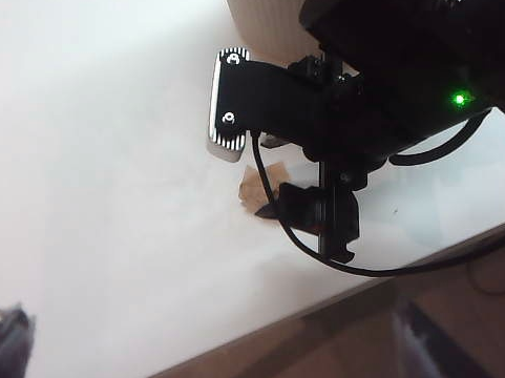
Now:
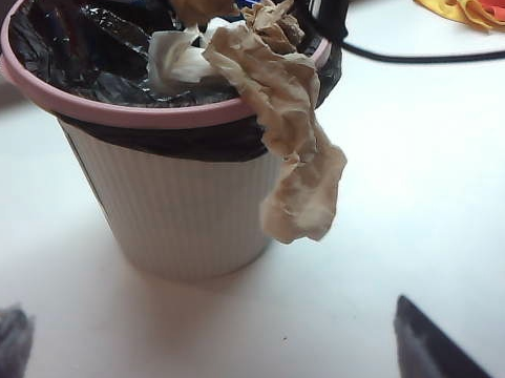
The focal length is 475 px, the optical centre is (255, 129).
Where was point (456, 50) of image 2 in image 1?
out of view
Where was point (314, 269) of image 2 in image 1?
hidden
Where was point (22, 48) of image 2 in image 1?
out of view
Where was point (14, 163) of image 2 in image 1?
out of view
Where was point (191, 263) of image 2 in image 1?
[307, 43]
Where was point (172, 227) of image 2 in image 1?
out of view
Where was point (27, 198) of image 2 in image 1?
out of view
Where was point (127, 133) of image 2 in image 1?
out of view
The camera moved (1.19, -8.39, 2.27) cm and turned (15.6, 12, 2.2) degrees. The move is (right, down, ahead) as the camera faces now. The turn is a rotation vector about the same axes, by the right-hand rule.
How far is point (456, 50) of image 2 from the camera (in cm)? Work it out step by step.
Match in image 1: out of view, so can't triangulate
Depth by eye ~ 80.4 cm
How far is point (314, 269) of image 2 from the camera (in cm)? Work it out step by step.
Match in image 1: hidden, so can't triangulate
Depth by eye ~ 50.6 cm
